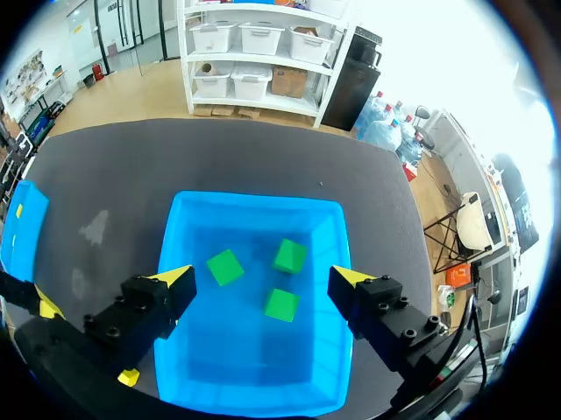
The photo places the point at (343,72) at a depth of 39.6 inches.
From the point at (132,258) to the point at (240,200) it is 6.9 inches.
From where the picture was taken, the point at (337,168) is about 11.8 inches away.
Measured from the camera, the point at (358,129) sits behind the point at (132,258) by 48.2 inches.
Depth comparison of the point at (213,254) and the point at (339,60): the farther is the point at (339,60).
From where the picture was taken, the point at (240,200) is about 6.7 inches away.
